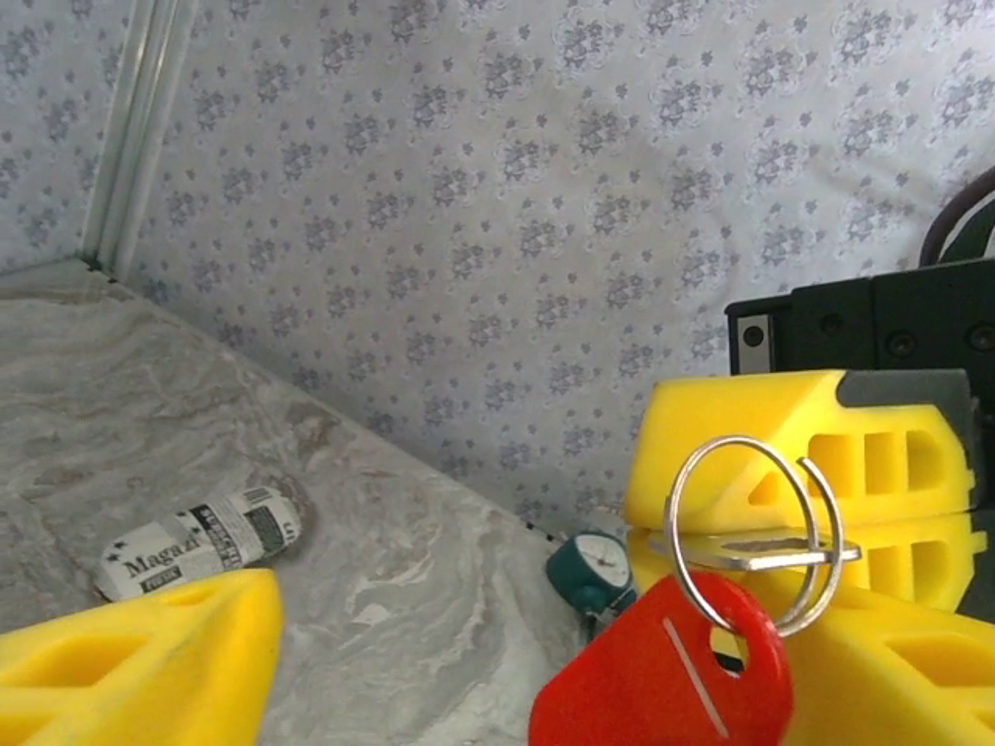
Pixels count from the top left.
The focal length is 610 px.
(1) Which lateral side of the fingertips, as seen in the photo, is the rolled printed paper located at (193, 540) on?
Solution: left
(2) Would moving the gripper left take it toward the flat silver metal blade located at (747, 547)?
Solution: no
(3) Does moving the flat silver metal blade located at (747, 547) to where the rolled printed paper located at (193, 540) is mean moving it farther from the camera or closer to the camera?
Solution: farther
